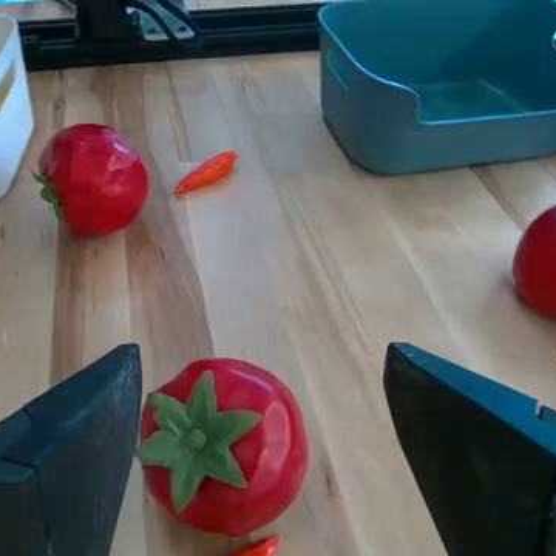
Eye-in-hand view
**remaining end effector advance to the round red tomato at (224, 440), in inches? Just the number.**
1.9

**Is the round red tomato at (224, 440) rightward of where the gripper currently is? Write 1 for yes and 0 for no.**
0

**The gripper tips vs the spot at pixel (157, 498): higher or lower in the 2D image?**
higher

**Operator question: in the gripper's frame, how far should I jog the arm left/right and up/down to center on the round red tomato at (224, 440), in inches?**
0.4 left, 2.3 down

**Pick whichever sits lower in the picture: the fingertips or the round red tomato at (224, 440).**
the round red tomato at (224, 440)

